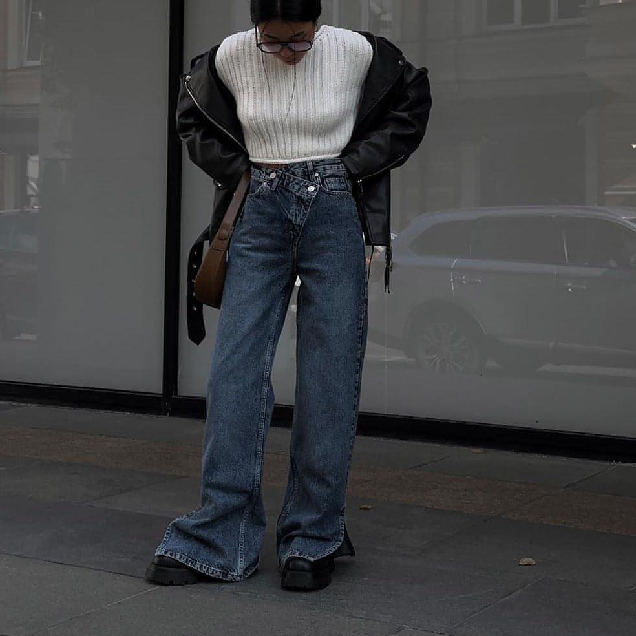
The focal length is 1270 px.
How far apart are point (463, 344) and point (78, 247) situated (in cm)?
271

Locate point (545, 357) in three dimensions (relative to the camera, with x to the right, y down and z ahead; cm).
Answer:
(118, 21, 661)

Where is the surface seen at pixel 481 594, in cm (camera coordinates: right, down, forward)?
(52, 87, 403)

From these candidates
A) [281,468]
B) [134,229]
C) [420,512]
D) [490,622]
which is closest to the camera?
[490,622]

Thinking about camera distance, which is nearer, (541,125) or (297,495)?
(297,495)

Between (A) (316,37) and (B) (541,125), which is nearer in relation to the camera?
(A) (316,37)

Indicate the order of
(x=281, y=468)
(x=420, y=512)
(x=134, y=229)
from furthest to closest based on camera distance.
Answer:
(x=134, y=229) > (x=281, y=468) > (x=420, y=512)

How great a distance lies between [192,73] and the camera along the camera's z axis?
13.7ft

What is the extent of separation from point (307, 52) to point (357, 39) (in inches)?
7.0

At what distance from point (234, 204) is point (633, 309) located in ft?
9.66

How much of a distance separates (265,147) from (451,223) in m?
2.90

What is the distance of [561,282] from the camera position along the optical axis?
21.5ft

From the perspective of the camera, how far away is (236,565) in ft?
13.6

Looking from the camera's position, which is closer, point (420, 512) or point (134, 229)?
point (420, 512)

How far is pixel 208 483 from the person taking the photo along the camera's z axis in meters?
4.10

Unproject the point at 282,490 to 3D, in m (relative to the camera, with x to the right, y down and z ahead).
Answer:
(-0.16, 0.77, 5.66)

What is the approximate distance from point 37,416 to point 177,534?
391 cm

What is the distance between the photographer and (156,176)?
25.7 feet

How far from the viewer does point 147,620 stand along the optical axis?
3.73 m

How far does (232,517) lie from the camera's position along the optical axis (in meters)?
4.14

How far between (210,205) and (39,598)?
402 cm

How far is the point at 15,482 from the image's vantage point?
579cm

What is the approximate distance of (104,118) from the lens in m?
7.99
